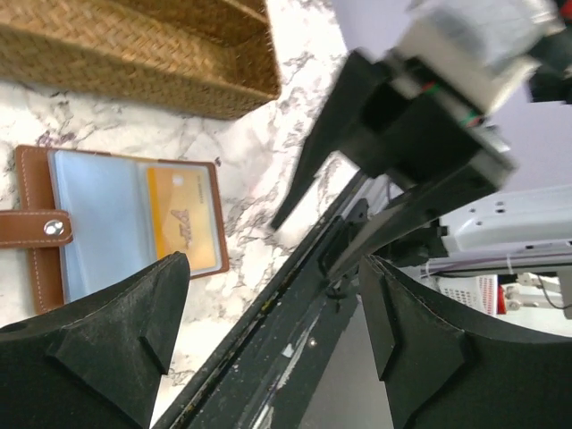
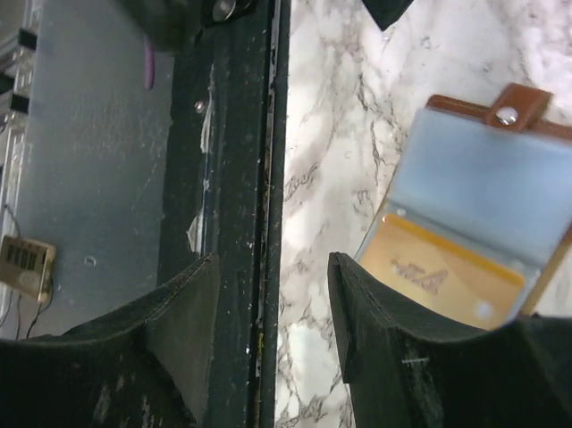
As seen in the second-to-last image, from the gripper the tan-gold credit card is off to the left.
